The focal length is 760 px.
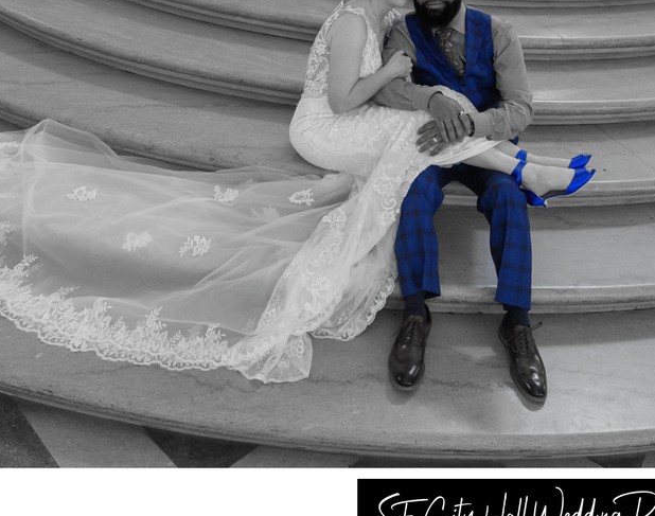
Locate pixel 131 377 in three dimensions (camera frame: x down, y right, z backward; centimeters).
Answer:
(36, -58, -229)

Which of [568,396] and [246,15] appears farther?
[246,15]

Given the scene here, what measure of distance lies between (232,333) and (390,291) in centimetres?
52

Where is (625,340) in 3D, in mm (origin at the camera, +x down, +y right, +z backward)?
(280, 1008, -2519)

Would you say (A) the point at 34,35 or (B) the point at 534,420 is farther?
(A) the point at 34,35

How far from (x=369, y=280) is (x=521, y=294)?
48cm

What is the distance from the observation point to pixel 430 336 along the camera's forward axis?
98.9 inches

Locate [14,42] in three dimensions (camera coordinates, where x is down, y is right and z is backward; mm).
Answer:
(-1062, -1542, -3788)

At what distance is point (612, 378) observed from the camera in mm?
2353

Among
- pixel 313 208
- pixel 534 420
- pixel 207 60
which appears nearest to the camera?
pixel 534 420

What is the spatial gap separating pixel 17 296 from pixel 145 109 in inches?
43.3

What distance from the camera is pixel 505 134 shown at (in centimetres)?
257

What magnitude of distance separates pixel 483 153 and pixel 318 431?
3.49 feet

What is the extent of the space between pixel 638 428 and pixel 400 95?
4.36 feet

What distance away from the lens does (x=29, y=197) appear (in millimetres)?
2656

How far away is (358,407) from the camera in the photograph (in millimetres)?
2239

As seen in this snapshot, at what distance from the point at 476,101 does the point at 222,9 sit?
1.55 meters

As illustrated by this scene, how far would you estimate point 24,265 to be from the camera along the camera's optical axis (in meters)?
2.57

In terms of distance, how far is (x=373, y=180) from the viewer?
245 centimetres

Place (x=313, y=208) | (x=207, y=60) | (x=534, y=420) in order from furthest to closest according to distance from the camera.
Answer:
1. (x=207, y=60)
2. (x=313, y=208)
3. (x=534, y=420)

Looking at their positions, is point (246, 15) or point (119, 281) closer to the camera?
point (119, 281)

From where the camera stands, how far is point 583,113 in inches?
129

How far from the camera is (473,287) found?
100 inches
